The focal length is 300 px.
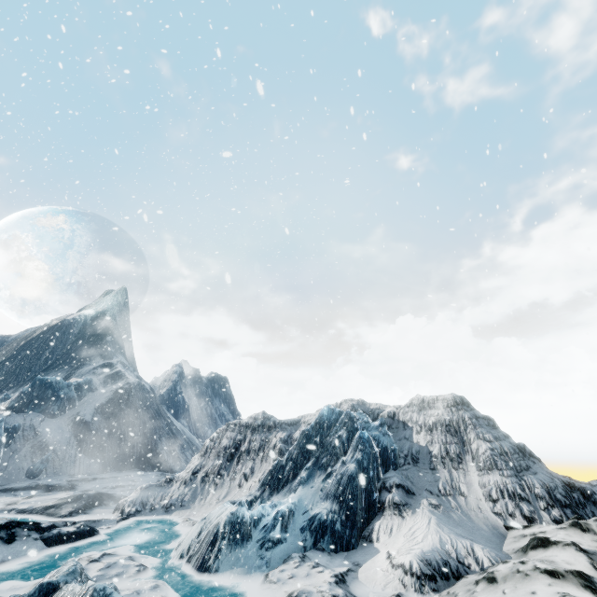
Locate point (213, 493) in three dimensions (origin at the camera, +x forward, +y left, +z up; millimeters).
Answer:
(16672, 4767, -10915)

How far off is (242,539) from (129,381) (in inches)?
1593

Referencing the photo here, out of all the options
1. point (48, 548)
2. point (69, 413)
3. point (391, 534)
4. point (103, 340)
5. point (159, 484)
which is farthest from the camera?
point (103, 340)

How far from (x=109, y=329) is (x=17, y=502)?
137ft

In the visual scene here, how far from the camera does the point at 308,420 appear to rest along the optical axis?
20.6 meters

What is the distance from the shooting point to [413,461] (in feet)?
44.7

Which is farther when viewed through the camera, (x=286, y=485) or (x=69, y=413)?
(x=69, y=413)

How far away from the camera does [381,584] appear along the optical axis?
7969mm

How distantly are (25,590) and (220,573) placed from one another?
490cm

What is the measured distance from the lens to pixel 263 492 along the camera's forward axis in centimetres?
1348

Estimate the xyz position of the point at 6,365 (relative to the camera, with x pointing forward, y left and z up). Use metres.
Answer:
(44.50, 43.46, -9.94)

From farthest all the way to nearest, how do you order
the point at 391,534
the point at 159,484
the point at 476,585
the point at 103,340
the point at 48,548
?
1. the point at 103,340
2. the point at 159,484
3. the point at 48,548
4. the point at 391,534
5. the point at 476,585

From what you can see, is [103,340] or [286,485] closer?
[286,485]

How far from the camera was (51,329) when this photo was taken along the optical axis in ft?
169

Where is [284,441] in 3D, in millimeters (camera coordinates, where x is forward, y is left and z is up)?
(18641, 903, -8942)

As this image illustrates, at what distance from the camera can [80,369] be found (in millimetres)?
44188

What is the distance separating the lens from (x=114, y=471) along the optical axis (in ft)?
101

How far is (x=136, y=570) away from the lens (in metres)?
8.82

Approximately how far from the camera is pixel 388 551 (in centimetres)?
908

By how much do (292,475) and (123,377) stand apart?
39328 millimetres

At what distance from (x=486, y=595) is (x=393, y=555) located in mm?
3033

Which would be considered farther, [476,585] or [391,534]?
[391,534]

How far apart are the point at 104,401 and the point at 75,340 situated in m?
21.9
